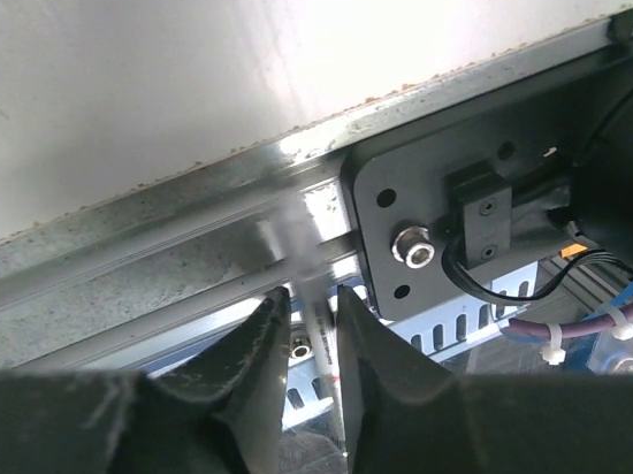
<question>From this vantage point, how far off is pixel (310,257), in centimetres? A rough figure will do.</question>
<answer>Roughly 15 cm.</answer>
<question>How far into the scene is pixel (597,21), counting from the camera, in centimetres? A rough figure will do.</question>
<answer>13 cm.</answer>
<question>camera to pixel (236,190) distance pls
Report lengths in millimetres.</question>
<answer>Looks like 125 mm.</answer>
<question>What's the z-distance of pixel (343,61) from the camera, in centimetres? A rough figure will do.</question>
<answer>I'd estimate 11 cm.</answer>
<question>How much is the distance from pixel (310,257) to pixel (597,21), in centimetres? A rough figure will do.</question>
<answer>approx 11 cm</answer>
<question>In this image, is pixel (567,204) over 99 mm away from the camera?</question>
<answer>yes</answer>
